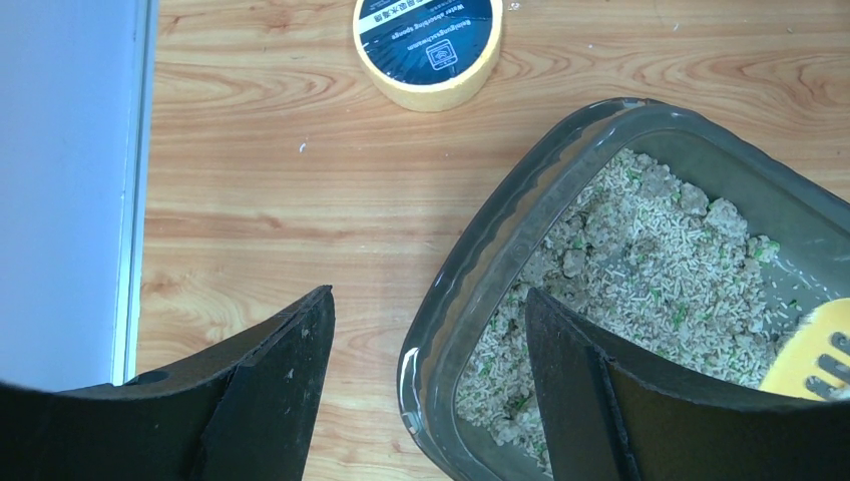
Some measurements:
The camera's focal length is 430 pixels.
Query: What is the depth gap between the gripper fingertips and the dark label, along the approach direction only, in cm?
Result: 22.1 cm.
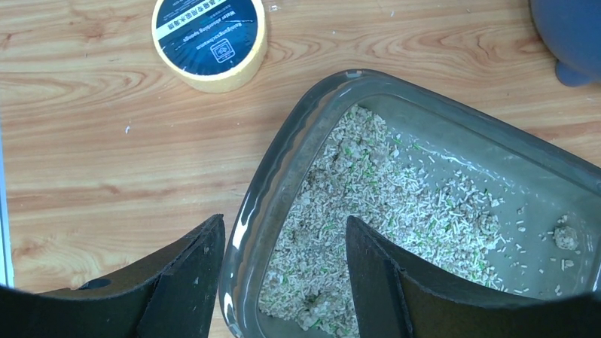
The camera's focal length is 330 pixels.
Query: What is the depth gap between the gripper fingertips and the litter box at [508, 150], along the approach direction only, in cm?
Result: 9.1 cm.
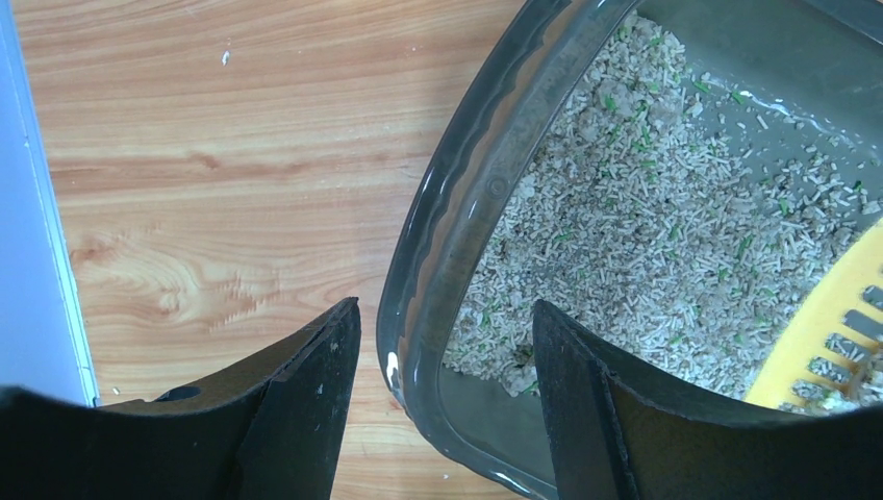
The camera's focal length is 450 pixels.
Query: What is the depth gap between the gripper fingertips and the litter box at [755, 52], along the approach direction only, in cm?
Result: 13.7 cm.
